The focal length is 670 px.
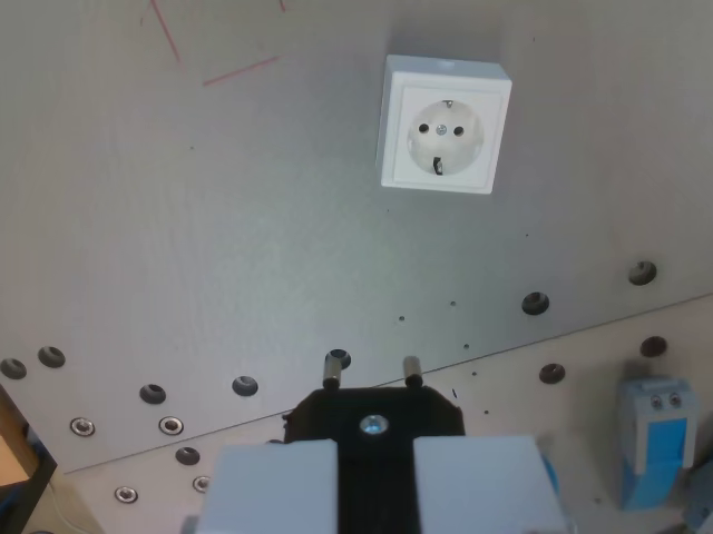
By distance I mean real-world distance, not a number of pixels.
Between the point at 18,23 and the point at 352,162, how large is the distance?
0.20 m

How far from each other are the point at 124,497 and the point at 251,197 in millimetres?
279

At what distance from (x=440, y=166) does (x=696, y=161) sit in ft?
0.55

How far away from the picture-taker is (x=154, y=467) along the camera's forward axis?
0.52m

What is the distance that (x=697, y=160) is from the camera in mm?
407

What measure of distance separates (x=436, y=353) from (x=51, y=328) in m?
0.26

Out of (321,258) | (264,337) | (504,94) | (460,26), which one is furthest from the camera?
(264,337)

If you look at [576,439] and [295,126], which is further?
[576,439]

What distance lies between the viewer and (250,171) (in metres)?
0.41

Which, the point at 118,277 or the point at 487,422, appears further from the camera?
the point at 487,422

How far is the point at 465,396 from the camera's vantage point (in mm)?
489

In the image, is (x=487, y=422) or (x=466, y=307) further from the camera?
(x=487, y=422)

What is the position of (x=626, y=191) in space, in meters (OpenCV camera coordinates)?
(0.163, -0.050, 0.416)

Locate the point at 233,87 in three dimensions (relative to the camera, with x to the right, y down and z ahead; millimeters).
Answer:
(-72, -106, 385)

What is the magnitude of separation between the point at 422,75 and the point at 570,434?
0.31m

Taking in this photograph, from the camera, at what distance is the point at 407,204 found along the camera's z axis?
1.373 ft

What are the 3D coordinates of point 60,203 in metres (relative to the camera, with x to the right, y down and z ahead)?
(-0.184, -0.043, 0.418)

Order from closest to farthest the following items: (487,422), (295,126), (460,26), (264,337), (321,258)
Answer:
1. (460,26)
2. (295,126)
3. (321,258)
4. (264,337)
5. (487,422)

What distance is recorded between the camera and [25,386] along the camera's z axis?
19.03 inches

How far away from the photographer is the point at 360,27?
0.37m

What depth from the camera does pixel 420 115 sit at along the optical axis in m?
0.35

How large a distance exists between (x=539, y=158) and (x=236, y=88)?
0.18 meters

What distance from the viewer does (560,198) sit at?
1.368ft
